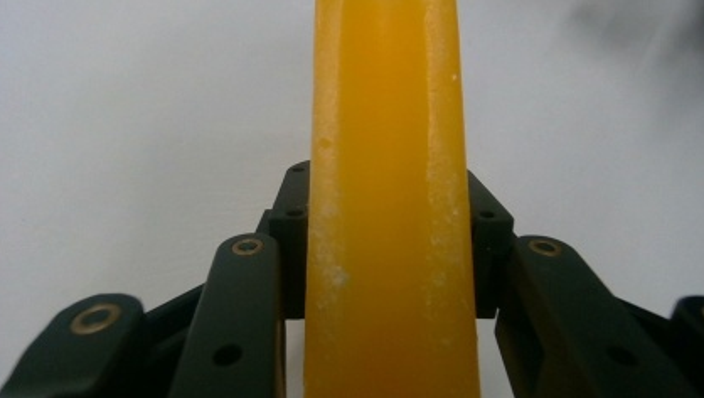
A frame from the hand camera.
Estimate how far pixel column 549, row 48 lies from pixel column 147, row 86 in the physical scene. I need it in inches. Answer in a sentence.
The segment joining pixel column 147, row 86 and pixel column 549, row 48 has a length of 8 in.

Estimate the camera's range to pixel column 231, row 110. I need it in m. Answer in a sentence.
Measured from the camera, pixel column 231, row 110 is 0.16 m away.

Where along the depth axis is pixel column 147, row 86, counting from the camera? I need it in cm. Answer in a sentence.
The range from the camera to pixel column 147, row 86 is 16 cm.

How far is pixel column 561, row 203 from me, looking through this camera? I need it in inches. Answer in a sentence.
The estimated depth of pixel column 561, row 203 from the camera is 7 in.

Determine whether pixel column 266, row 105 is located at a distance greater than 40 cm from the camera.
no

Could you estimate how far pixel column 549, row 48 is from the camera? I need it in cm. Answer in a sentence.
Along the camera's viewing axis, pixel column 549, row 48 is 18 cm out.

